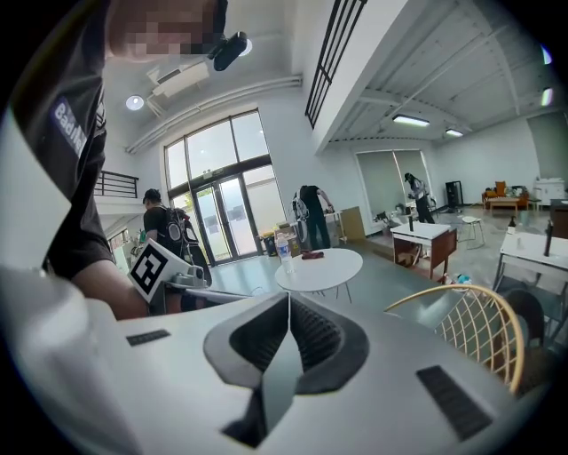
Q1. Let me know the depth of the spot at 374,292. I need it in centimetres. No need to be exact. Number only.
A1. 116

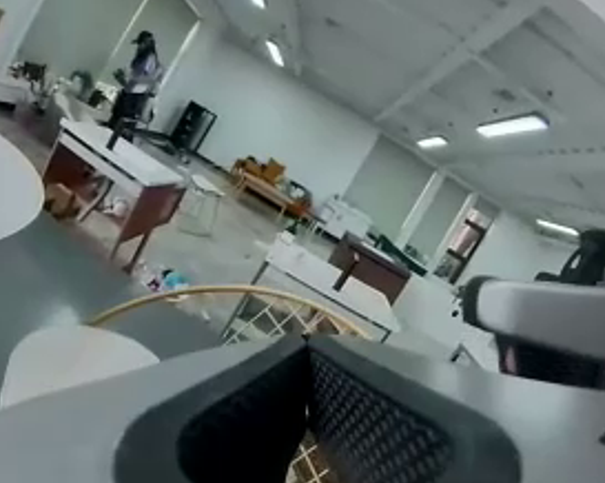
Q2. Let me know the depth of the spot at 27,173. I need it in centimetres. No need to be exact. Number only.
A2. 47

